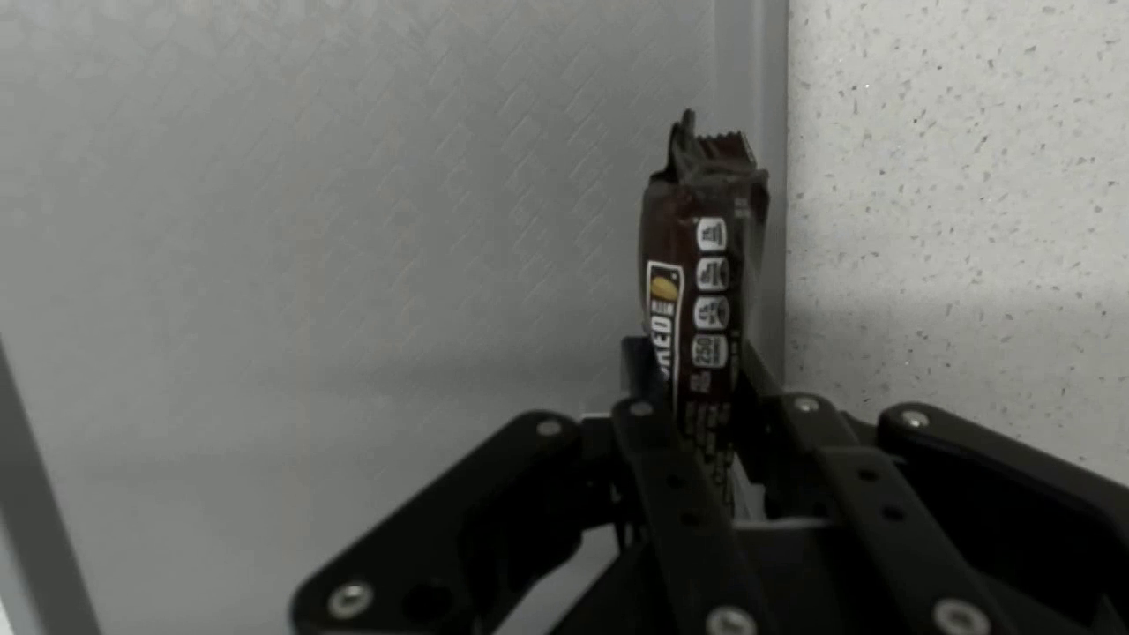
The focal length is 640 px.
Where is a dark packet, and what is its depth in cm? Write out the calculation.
Location: (707, 192)
Edge pixels: (643, 304), (744, 315)
Size in pixels = √((744 - 643)² + (315 - 304)²) = 102 px
Physical size ≈ 2.1 cm
Distance from the camera = focal length · physical size / size in pixels = 640 · 2.1 / 102 = 13.2 cm
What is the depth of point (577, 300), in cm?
24.4
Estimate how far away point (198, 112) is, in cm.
21.8
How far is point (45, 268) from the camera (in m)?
0.229
